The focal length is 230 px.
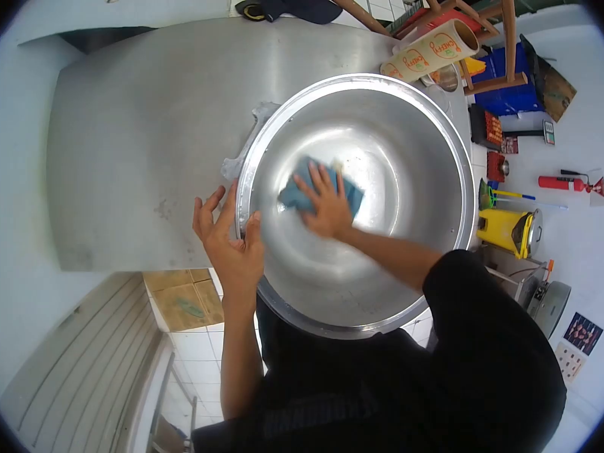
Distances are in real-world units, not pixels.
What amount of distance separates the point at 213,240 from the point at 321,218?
0.889 feet

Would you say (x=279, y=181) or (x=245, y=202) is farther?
(x=279, y=181)

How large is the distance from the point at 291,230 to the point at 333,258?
15.9cm

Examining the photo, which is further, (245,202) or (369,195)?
(369,195)

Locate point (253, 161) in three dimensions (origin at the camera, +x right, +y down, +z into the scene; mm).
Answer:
(-69, -92, 316)

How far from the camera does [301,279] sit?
0.54 meters

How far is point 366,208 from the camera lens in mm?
586

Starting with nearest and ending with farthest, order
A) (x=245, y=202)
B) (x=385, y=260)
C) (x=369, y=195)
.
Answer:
(x=245, y=202), (x=385, y=260), (x=369, y=195)

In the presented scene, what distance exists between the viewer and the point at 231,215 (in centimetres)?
29.4

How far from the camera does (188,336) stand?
1435 millimetres

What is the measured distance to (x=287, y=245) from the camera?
0.54 m

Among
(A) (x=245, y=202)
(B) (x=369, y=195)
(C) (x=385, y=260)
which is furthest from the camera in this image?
(B) (x=369, y=195)

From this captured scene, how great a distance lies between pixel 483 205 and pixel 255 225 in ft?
7.51

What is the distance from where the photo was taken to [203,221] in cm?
30.3

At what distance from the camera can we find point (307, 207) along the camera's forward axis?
505mm

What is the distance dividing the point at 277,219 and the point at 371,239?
0.698 ft

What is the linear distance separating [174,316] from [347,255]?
135.2 centimetres

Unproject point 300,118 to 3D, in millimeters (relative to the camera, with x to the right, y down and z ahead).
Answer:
(-2, -215, 428)

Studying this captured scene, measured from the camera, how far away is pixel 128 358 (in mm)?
874

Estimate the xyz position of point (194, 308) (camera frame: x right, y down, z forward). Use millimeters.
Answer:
(-721, 551, 1369)

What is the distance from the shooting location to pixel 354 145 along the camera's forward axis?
533mm

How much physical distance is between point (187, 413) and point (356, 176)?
2.79m
